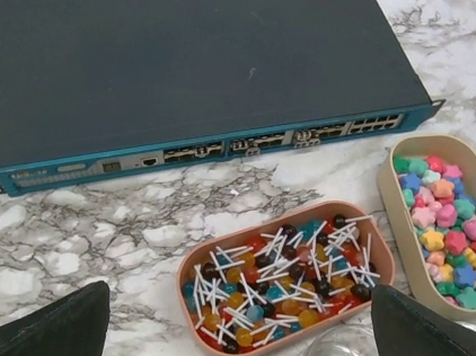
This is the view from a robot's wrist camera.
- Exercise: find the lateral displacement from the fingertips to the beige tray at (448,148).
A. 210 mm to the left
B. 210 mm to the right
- B
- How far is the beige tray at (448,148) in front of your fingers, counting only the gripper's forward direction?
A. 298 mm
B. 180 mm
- A
